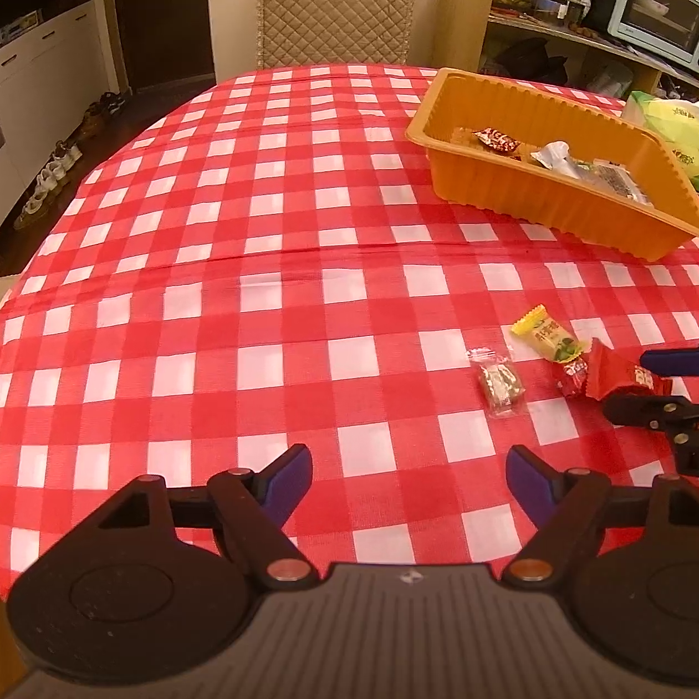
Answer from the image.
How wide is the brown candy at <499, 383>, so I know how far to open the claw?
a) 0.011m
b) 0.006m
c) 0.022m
c) 0.022m
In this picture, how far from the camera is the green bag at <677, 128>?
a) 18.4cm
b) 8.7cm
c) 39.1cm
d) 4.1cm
c) 39.1cm
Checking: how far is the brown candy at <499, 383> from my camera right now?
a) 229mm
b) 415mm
a) 229mm
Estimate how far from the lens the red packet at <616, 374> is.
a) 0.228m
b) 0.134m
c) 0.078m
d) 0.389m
a) 0.228m
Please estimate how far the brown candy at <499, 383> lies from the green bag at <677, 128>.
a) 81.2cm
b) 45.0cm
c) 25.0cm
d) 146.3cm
b) 45.0cm
